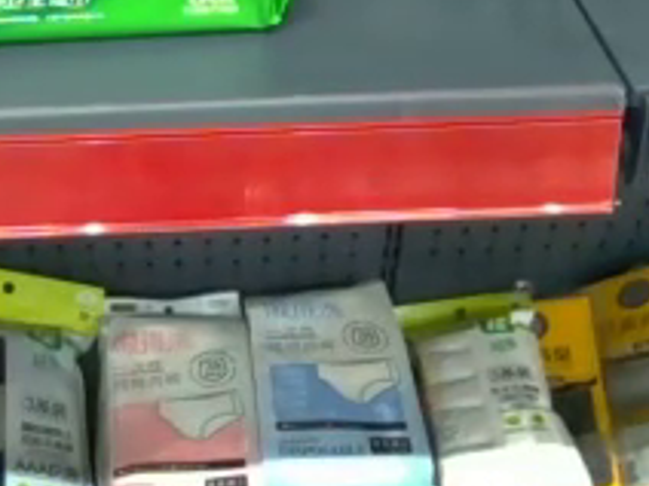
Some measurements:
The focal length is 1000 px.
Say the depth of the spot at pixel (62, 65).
0.385 metres.

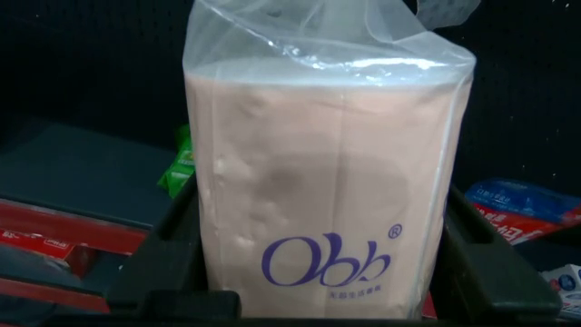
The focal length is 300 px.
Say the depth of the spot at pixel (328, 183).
0.067 metres.

